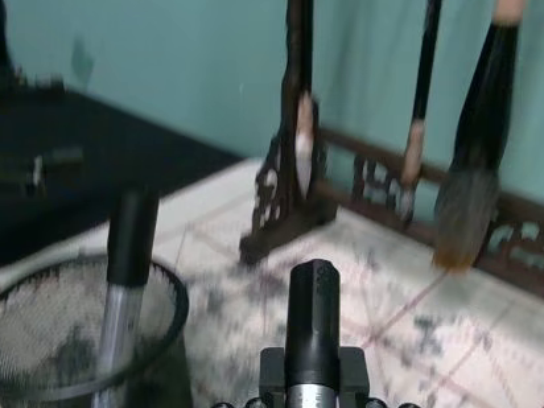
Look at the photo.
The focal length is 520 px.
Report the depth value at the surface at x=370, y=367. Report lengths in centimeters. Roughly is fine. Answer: From the viewpoint of this photo, the surface at x=370, y=367 is 32 cm away.
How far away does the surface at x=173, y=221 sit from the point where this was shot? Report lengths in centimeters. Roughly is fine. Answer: From where the picture was taken, the surface at x=173, y=221 is about 48 cm away.
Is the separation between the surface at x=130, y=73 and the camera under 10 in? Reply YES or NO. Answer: NO.
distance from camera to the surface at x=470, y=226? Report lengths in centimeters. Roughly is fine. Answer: Seen from the camera, the surface at x=470, y=226 lies at a depth of 28 cm.
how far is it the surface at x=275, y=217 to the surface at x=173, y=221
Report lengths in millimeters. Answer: The surface at x=275, y=217 and the surface at x=173, y=221 are 109 mm apart.
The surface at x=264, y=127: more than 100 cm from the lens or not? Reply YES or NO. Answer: NO.
